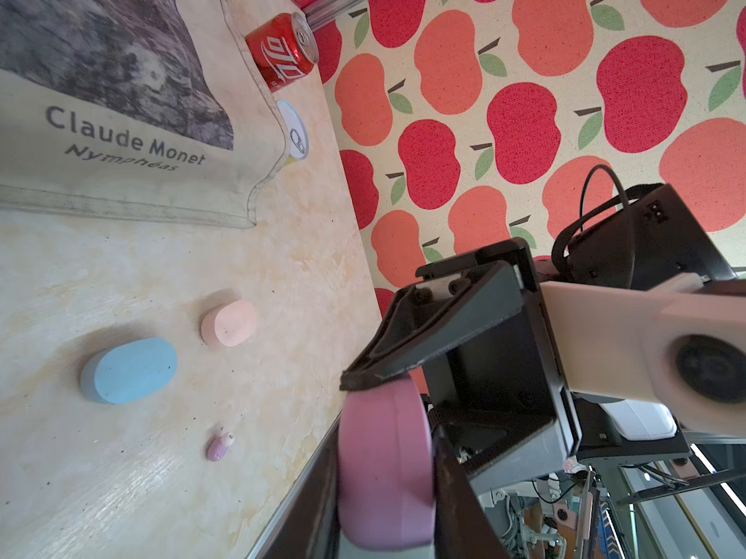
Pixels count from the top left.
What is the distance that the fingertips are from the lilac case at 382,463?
0.6 inches.
